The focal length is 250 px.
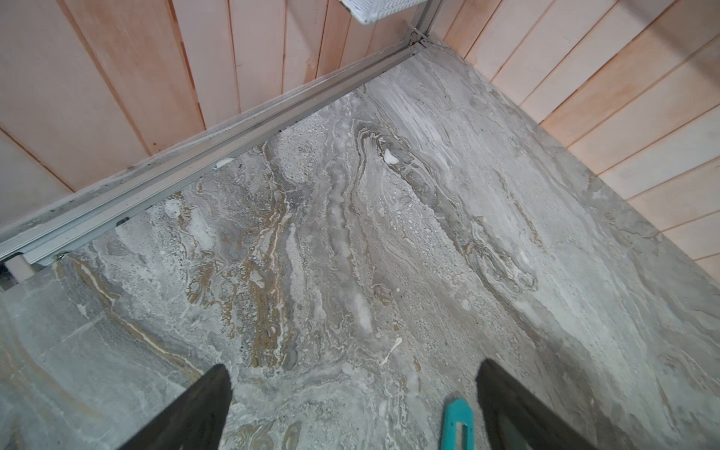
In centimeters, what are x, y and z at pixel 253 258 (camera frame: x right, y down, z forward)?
(-8.8, 2.2, 22.4)

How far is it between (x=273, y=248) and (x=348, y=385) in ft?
0.415

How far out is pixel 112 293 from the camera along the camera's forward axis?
185 millimetres

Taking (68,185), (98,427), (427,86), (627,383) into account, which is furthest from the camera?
(427,86)

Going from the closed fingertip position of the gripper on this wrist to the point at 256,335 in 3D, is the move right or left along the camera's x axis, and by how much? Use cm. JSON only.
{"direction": "left", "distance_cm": 7.6}

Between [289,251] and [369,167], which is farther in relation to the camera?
[369,167]

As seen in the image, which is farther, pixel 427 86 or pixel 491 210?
pixel 427 86

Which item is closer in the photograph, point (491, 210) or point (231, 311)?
point (231, 311)

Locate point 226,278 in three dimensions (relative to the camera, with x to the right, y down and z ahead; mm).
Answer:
(-106, 36, 211)

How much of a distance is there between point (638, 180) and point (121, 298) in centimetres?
72.4

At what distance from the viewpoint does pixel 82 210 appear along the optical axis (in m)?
0.227

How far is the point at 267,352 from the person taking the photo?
0.198m

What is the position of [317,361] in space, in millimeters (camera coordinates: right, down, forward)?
(-29, 99, 206)

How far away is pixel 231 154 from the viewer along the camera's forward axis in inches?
10.31

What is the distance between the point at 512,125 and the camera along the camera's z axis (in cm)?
43.0

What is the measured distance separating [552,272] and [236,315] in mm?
366

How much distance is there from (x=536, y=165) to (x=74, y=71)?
1.780 ft

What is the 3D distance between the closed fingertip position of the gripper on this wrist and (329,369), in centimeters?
12.5

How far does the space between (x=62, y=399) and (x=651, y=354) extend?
0.576 metres

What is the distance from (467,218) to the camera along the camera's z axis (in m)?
0.314

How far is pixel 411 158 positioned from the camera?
0.328 m

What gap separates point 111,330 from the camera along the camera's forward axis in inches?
6.98

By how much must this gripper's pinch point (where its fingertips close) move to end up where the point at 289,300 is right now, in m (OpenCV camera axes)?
(-0.054, 0.005, 0.124)

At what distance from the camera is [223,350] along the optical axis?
191 mm

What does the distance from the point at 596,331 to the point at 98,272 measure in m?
0.502

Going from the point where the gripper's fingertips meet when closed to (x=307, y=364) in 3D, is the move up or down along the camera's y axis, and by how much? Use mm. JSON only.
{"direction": "down", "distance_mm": 49}

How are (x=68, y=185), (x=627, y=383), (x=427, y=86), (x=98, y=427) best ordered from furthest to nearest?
1. (x=427, y=86)
2. (x=627, y=383)
3. (x=68, y=185)
4. (x=98, y=427)
